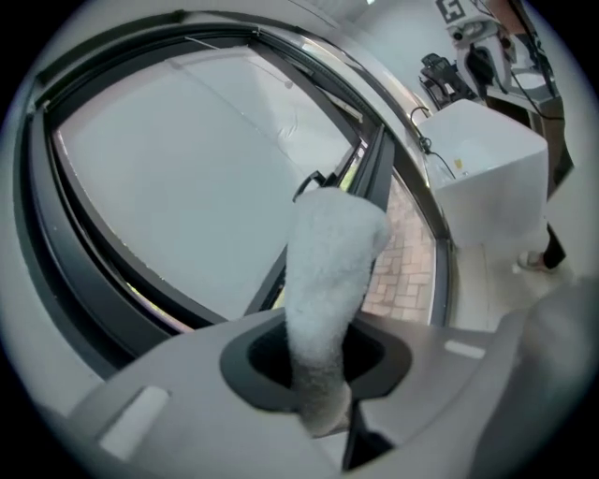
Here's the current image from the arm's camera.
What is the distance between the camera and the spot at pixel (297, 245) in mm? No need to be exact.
82 mm
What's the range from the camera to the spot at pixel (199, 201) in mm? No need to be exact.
197 mm
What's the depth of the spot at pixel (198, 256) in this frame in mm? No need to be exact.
186 mm
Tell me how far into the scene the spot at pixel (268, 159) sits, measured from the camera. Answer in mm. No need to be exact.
284 mm
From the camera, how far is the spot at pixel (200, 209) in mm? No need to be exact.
197 mm
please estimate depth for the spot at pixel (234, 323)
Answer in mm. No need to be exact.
72 mm
